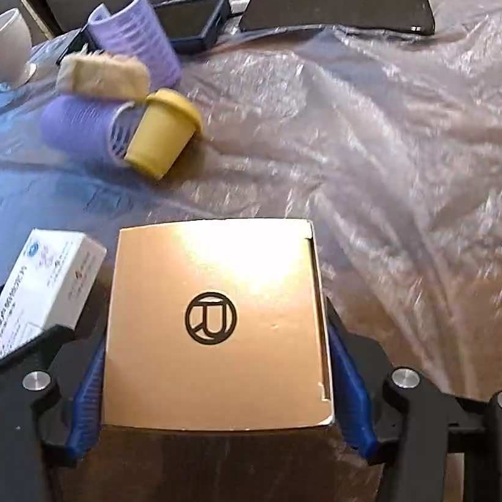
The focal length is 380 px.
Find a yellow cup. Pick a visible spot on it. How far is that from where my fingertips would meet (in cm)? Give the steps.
Where the fingertips would meet: pixel (225, 322), depth ≈ 12.9 cm
Yellow cup: pixel (170, 120), depth ≈ 19.8 cm
Ahead = object depth - fingertip depth = 19.8 - 12.9 = 6.9 cm
Right of the fingertips ≈ -2.9 cm
Down from the fingertips ≈ -9.0 cm
Straight-line distance = √(ahead² + right² + down²) = √(6.9² + (-2.9)² + (-9.0)²) = 11.7 cm
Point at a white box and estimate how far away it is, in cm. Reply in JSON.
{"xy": [54, 273], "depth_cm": 15.3}
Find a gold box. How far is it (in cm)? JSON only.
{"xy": [217, 333], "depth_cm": 9.2}
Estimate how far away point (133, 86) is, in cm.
19.9
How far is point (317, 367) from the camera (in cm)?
8.4
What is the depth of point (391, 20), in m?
0.216
